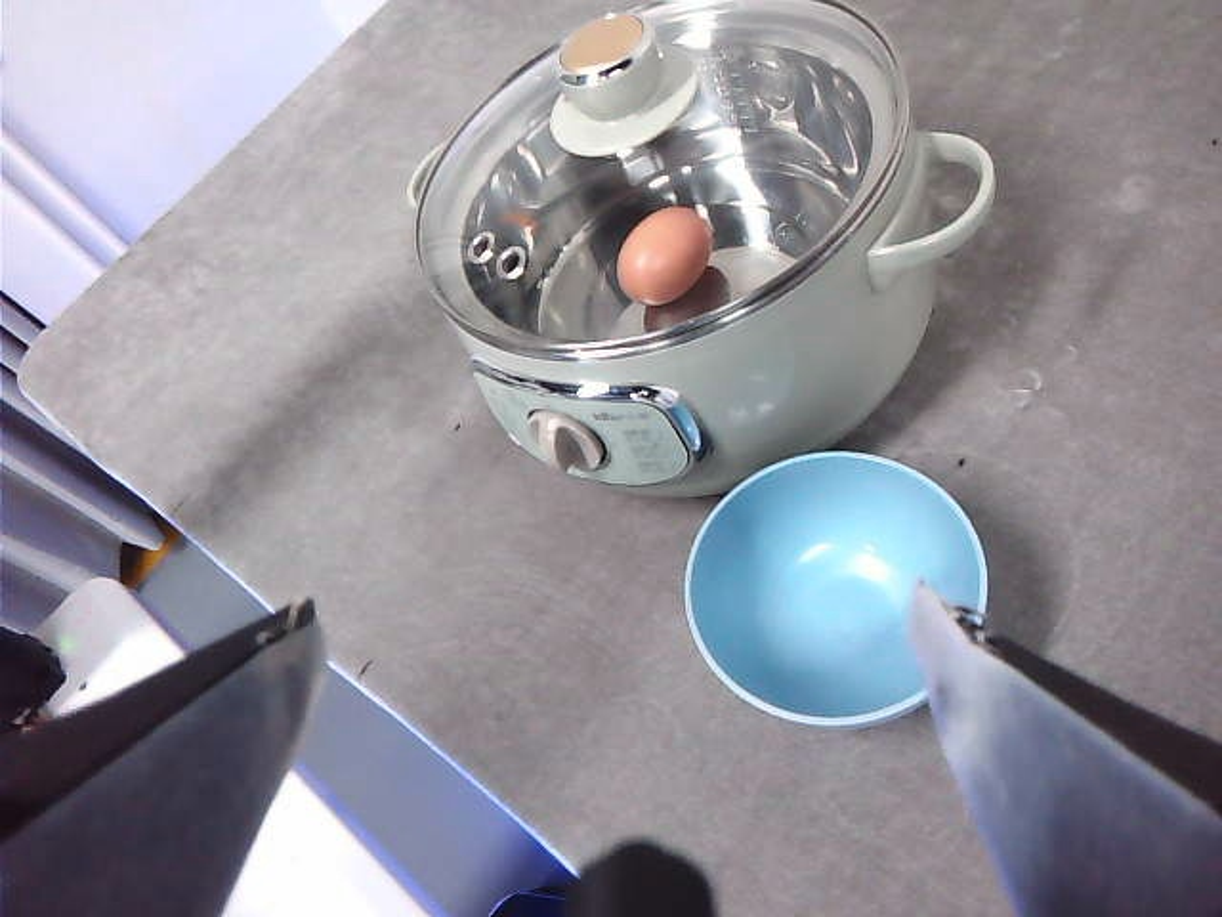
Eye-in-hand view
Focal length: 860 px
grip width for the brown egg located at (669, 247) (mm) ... 56
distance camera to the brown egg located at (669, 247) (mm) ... 440
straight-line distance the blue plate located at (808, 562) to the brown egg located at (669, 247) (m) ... 0.173
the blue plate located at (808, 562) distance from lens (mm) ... 404
